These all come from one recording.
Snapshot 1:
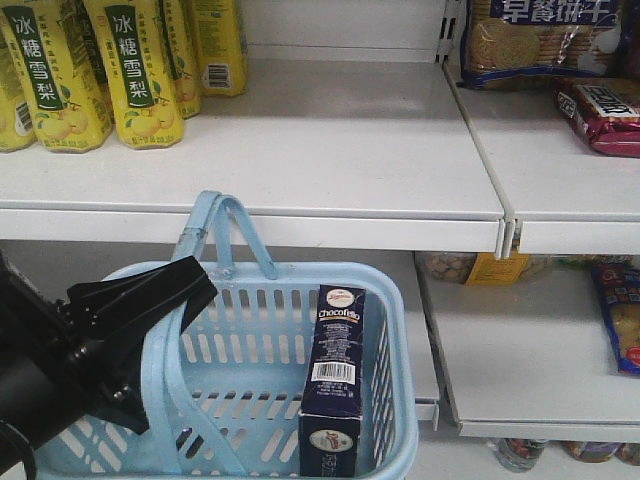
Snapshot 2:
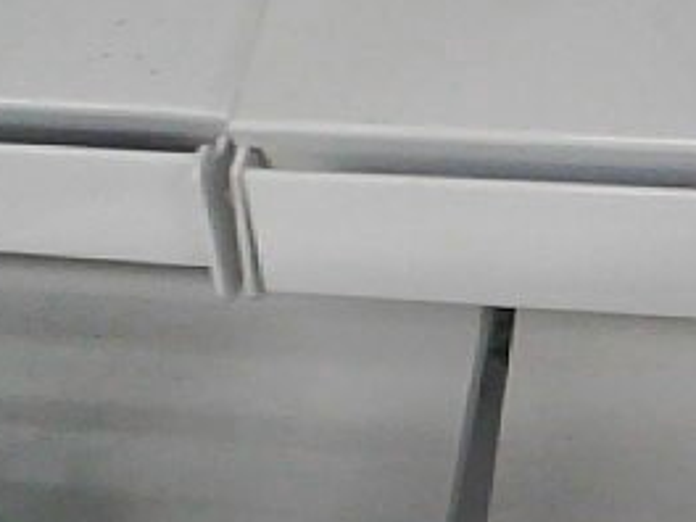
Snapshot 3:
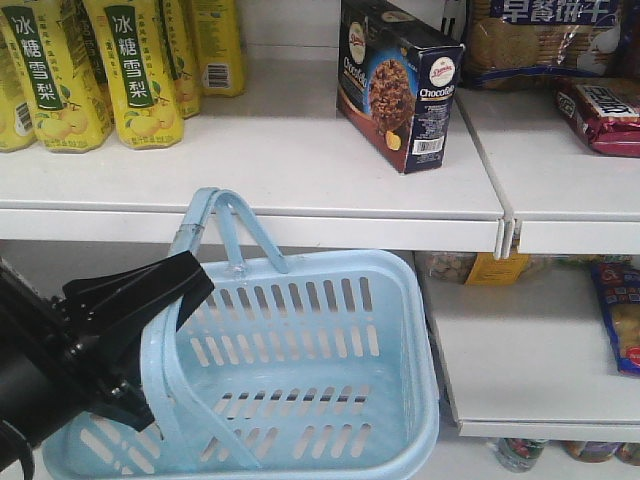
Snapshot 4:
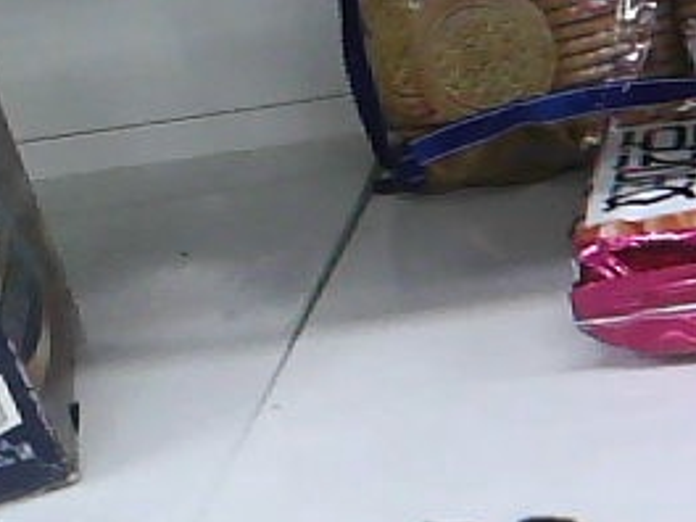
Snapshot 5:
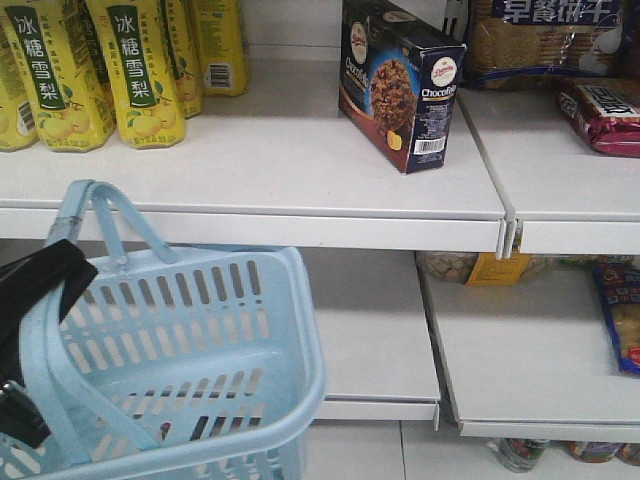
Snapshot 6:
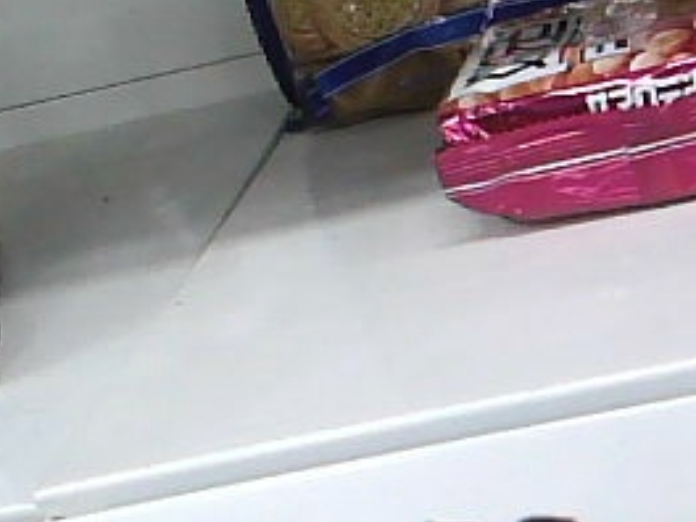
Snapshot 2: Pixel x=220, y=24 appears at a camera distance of 27 cm.
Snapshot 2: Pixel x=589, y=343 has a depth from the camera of 55 cm.
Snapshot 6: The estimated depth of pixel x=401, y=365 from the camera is 31 cm.
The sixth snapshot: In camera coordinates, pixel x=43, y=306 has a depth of 44 cm.
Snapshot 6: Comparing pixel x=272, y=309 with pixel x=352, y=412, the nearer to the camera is pixel x=352, y=412.
